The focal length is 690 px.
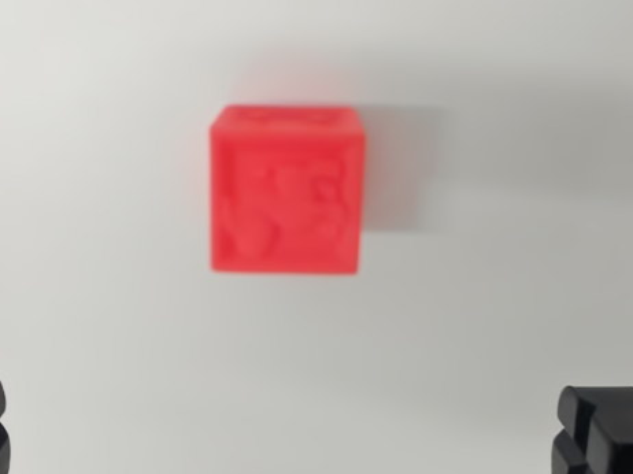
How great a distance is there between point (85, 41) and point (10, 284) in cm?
11.2

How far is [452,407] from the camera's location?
1.078 feet

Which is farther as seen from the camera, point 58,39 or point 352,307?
point 352,307

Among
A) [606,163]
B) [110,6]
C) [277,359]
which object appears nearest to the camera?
[110,6]

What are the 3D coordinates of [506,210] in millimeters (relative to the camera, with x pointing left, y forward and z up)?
(-81, 300, 12)

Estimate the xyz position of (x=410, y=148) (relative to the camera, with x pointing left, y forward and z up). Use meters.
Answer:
(-0.039, 0.290, 0.037)

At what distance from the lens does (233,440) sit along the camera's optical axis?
33.1 cm

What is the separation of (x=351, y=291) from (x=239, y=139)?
10.3 centimetres

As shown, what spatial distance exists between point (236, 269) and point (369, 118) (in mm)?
87

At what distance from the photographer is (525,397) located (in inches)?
12.91

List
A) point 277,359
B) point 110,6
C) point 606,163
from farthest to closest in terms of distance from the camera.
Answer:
1. point 277,359
2. point 606,163
3. point 110,6

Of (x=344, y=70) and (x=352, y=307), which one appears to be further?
(x=352, y=307)

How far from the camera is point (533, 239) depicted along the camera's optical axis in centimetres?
30.4

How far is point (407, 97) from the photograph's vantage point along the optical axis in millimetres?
284

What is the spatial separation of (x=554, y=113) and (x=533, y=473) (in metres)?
0.172

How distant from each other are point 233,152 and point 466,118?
105mm

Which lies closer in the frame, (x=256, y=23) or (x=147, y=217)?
(x=256, y=23)

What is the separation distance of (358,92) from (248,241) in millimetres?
82

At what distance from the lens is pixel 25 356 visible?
0.315 meters

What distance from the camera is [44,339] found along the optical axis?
0.313m

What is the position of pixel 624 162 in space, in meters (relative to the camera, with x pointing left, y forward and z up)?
(-0.128, 0.295, 0.031)

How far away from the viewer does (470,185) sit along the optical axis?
29.6 cm

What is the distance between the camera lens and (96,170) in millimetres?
290
